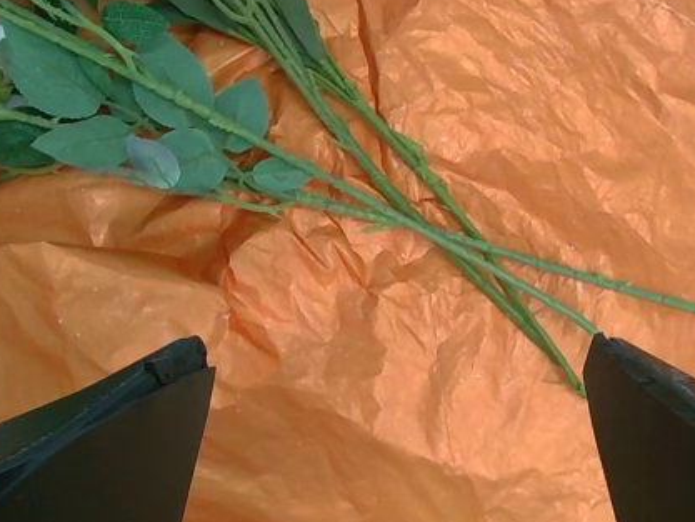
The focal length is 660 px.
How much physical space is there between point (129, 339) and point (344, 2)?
0.661ft

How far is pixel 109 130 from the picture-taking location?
0.314 metres

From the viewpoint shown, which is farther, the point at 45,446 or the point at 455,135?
the point at 455,135

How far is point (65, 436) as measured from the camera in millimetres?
91

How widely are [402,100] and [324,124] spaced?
0.044 m

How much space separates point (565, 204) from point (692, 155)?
0.080 metres

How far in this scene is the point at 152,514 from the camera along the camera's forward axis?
4.61 inches

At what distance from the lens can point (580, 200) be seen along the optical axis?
0.349 metres

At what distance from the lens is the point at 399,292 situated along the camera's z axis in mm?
340

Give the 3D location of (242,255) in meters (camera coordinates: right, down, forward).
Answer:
(-0.050, -0.002, 0.321)

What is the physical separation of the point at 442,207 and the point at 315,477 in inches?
5.92

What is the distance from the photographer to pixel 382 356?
33.8 cm

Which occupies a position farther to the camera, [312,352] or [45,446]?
[312,352]

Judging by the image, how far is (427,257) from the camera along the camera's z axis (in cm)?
34.4

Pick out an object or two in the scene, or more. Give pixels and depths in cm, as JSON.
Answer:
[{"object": "opened orange paper", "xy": [569, 67], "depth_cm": 34.9}]

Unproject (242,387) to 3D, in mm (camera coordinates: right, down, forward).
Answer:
(-50, 61, 319)

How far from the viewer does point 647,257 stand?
13.70 inches

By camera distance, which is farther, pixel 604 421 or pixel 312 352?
pixel 312 352
